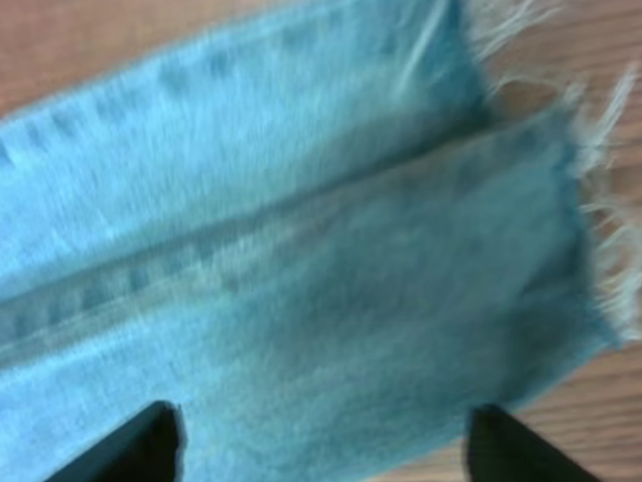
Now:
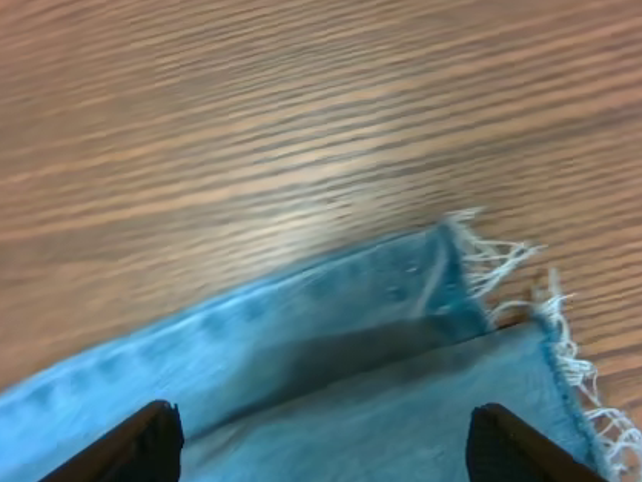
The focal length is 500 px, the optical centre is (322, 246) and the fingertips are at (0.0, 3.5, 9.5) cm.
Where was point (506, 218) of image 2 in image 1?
out of view
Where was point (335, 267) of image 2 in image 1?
[315, 16]
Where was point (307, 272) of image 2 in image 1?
[284, 20]
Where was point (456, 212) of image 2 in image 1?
out of view
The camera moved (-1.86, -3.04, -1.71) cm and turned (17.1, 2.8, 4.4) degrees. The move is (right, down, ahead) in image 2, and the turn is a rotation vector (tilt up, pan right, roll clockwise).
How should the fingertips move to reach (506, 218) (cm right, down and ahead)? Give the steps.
Match in image 1: out of view, so can't triangulate
Depth ≈ 18.2 cm
Right of the camera = (x − centre x) × depth ÷ focal length = (506 − 322) × 18.2 ÷ 500 = 6.7 cm
Down from the camera = (y − centre y) × depth ÷ focal length = (218 − 246) × 18.2 ÷ 500 = -1.0 cm
Offset = (right, down, depth) − fingertips = (6.7, -1.0, 18.2) − (0.0, 3.5, 9.5) = (6.7, -4.5, 8.7) cm
Between the fingers? no
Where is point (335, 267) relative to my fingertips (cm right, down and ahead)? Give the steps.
Match in image 1: (315, 16)
Lens distortion: small
Corrected for the turn = (315, 16) rotated by (-17.1, -2.8, -4.4) degrees = (281, 181)
Shift in y = 181 − 267 = -86 px
Pixels from centre = 181 − 246 = -65 px
Depth = (focal length × move down − pixels from centre × move ahead) ÷ shift = (500 × (-3.04) − (-65) × (-1.71)) ÷ (-86) = (-1520 − 111.15) ÷ (-86) = -1631.15 ÷ (-86) = 19.0 cm
Right of the camera = (x − centre x) × depth ÷ focal length = (335 − 322) × 19.0 ÷ 500 = 0.5 cm
Down from the camera = (y − centre y) × depth ÷ focal length = (267 − 246) × 19.0 ÷ 500 = 0.8 cm
Offset = (right, down, depth) − fingertips = (0.5, 0.8, 19.0) − (0.0, 3.5, 9.5) = (0.5, -2.7, 9.5) cm
Between the fingers? no
